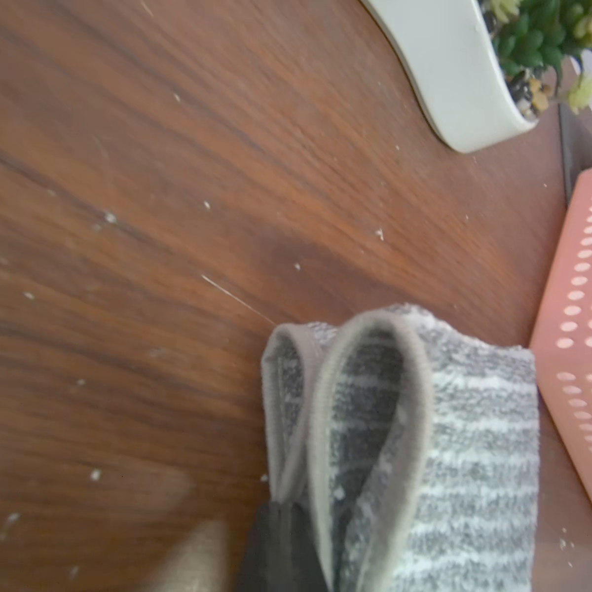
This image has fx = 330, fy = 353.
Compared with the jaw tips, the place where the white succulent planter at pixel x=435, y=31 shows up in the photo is higher.
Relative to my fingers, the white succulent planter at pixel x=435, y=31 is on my right.
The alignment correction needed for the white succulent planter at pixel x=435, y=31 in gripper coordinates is 7.5 cm to the right and 13.1 cm up.
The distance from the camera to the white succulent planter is 15.6 cm.
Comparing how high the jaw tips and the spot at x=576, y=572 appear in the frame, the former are higher.
